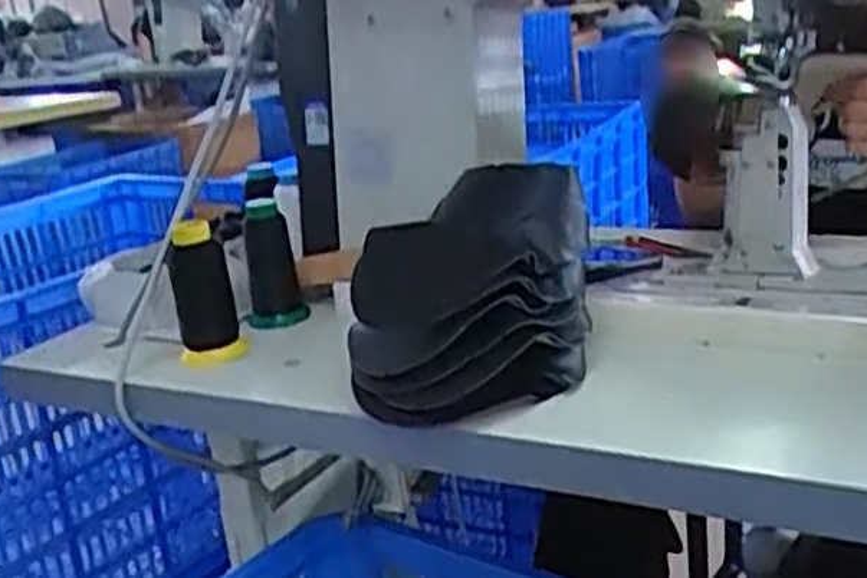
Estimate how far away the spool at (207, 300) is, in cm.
92.7
